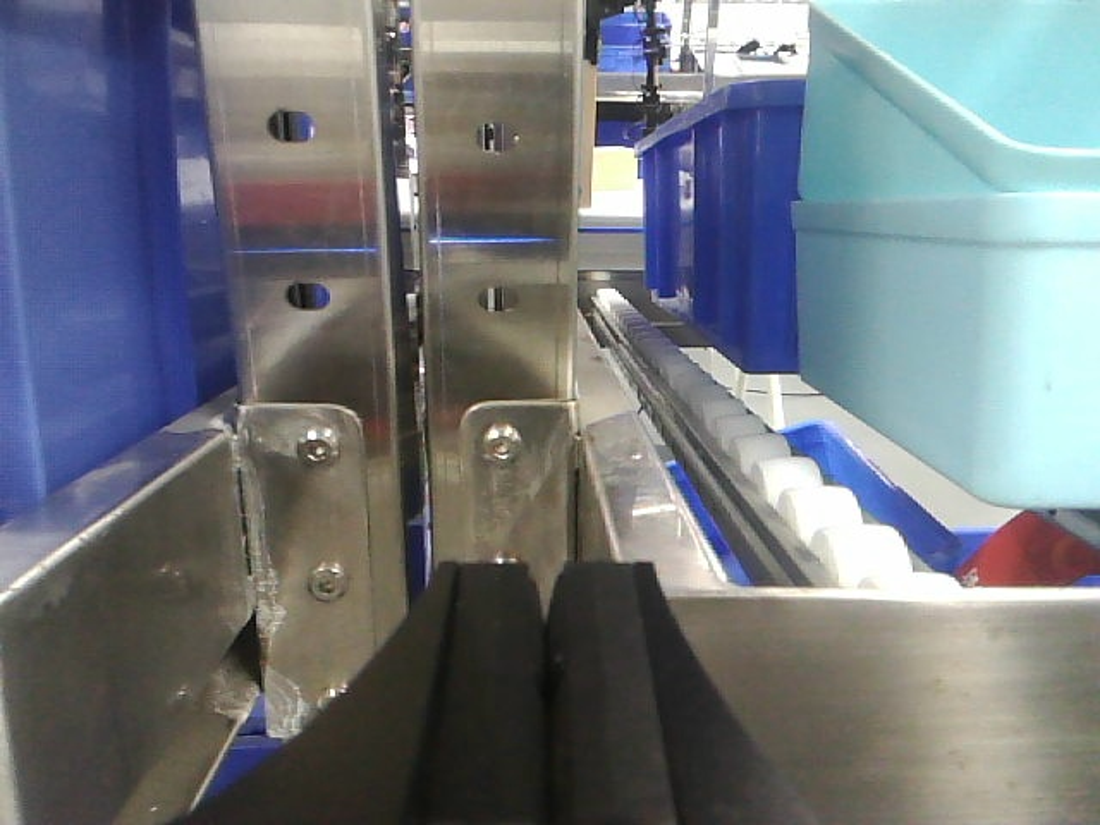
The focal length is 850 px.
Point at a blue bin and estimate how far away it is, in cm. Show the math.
Location: (719, 236)
Edges: (715, 345), (720, 89)
Span in the image = sqrt((720 - 715)^2 + (345 - 89)^2) = 256 px
Physical span: about 17.3 cm
Depth = focal length * physical span / span in the image = 850 * 17.3 / 256 = 57.4 cm
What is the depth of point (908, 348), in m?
0.331
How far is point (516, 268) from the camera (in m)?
0.251
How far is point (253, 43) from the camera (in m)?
0.239
